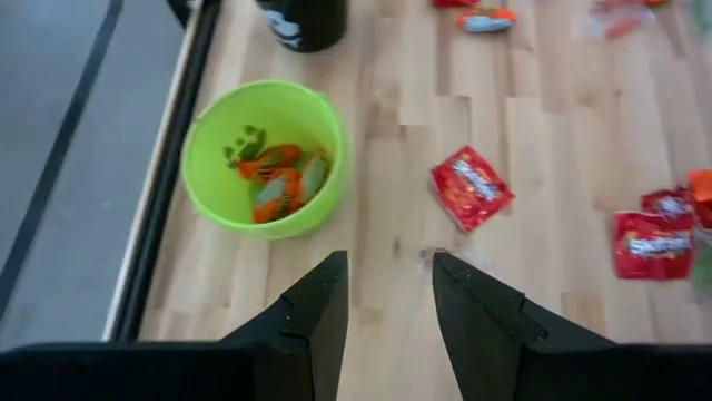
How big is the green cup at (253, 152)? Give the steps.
True span ~ 15.2 cm
Edges: (190, 132), (345, 183)
Span in pixels = sqrt((345 - 190)**2 + (183 - 132)**2) = 163 px
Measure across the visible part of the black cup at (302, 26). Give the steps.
True span ~ 9.7 cm
Edges: (269, 26), (345, 26)
Span in pixels = 345 - 269 = 76 px
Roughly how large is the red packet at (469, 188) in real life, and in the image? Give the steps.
True span ~ 8.1 cm
Edges: (447, 159), (490, 216)
Span in pixels = sqrt((490 - 447)**2 + (216 - 159)**2) = 71 px
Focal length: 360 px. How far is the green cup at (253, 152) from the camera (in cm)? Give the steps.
Depth = focal length * true span / span in pixels = 360 * 15.2 / 163 = 33.6 cm
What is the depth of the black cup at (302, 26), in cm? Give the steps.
Depth = focal length * true span / span in pixels = 360 * 9.7 / 76 = 45.9 cm
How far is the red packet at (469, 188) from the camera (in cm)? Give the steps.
Depth = focal length * true span / span in pixels = 360 * 8.1 / 71 = 41.1 cm
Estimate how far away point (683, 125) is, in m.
0.419
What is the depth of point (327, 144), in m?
0.393
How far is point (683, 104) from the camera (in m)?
0.427
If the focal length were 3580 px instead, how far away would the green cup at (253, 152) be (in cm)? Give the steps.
Depth = focal length * true span / span in pixels = 3580 * 15.2 / 163 = 333.8 cm
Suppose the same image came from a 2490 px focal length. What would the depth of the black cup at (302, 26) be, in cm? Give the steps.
Depth = focal length * true span / span in pixels = 2490 * 9.7 / 76 = 317.8 cm
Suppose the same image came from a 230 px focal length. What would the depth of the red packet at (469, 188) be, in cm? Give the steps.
Depth = focal length * true span / span in pixels = 230 * 8.1 / 71 = 26.2 cm
